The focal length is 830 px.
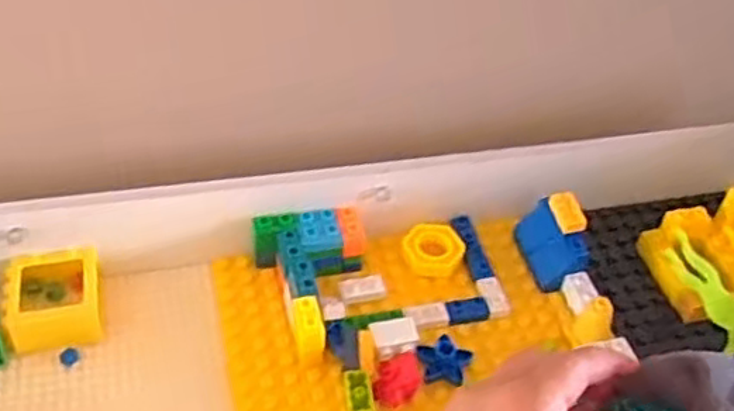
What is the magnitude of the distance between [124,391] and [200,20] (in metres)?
0.640

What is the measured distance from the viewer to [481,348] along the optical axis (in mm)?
584

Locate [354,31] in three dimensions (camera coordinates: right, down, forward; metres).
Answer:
(-0.018, -0.249, 1.190)

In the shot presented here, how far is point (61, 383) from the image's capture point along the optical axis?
54.7cm

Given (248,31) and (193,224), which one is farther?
(248,31)

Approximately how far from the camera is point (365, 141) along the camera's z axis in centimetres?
128.9

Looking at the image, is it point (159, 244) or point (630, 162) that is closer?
point (159, 244)

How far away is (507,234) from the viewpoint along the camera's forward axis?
67.0 centimetres

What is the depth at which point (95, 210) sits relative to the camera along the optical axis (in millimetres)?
626

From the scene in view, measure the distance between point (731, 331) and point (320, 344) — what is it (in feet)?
0.825

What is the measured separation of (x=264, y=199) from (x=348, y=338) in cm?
13.4

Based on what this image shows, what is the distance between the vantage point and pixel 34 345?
0.558 m

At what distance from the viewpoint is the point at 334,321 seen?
1.895ft

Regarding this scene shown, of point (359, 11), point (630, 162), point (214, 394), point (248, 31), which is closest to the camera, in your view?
point (214, 394)

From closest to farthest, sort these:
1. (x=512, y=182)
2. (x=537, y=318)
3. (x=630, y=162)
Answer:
(x=537, y=318) < (x=630, y=162) < (x=512, y=182)

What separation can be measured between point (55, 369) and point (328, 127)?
2.393ft

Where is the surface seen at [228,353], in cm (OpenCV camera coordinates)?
(-9.5, 10.2, 57.0)

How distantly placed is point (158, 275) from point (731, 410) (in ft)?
1.384

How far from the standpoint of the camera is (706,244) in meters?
0.654

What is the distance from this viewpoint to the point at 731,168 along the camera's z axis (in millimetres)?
698

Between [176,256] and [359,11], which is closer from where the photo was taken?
[176,256]

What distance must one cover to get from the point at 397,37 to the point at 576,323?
0.729 meters

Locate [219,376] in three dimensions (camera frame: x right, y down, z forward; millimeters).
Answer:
(-100, 115, 557)
